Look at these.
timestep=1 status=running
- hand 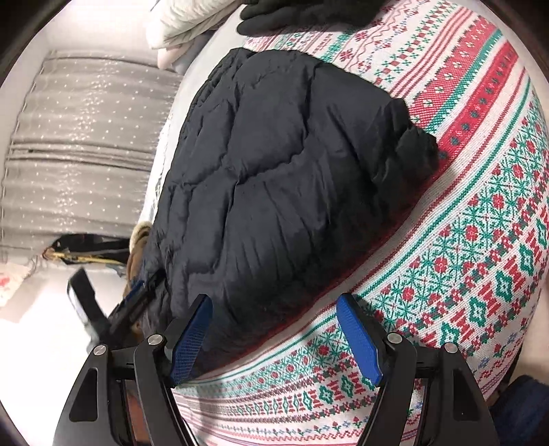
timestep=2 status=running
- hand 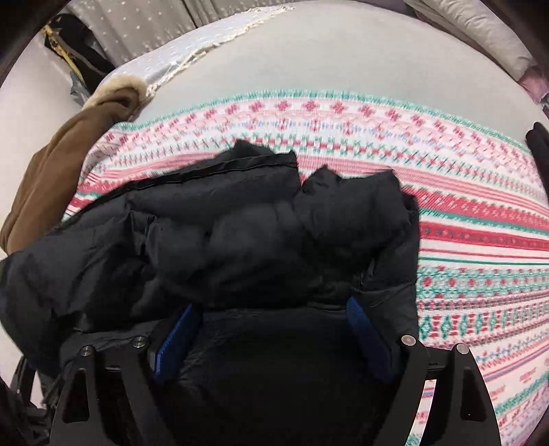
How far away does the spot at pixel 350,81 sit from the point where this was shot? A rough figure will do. about 23 centimeters
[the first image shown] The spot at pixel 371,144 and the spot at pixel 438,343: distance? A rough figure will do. about 10 centimeters
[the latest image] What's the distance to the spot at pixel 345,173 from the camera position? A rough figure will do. about 17 centimeters
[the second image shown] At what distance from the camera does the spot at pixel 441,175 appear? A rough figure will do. about 15 centimeters
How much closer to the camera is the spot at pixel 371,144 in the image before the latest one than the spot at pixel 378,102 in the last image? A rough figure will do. 13 centimeters
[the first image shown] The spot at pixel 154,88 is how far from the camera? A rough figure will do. about 184 centimeters
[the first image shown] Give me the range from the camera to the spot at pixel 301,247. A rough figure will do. about 9 centimeters
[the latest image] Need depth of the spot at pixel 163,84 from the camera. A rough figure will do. about 37 centimeters
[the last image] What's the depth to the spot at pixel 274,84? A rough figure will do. about 25 centimeters
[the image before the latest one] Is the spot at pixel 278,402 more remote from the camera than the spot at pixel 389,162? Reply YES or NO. YES
